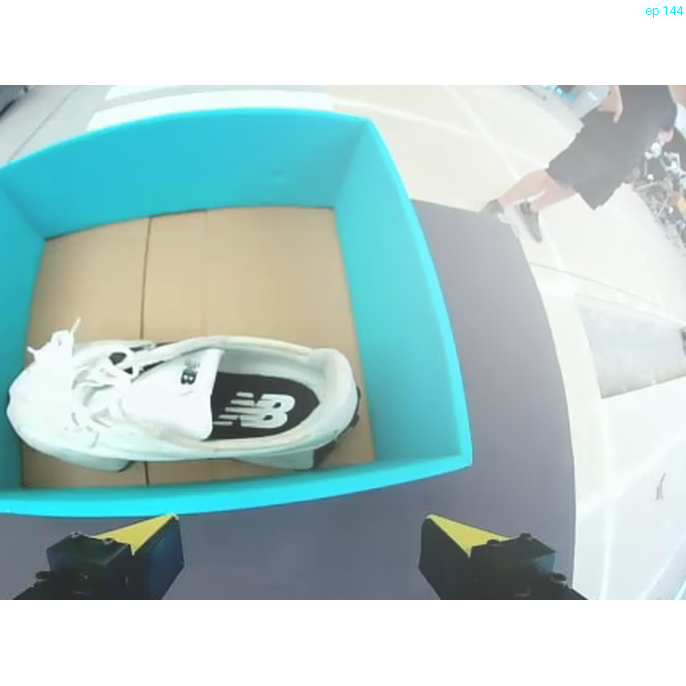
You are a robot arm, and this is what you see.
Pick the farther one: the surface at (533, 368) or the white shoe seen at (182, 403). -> The surface at (533, 368)
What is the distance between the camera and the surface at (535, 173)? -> About 140.2 cm
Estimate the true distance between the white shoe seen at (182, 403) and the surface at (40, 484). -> About 21.2 cm
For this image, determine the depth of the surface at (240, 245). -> About 33.2 cm
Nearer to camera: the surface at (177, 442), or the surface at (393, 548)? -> The surface at (177, 442)
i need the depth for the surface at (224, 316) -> About 30.3 cm
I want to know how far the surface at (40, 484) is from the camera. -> About 19.7 cm
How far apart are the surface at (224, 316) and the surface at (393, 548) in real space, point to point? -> About 27.5 cm
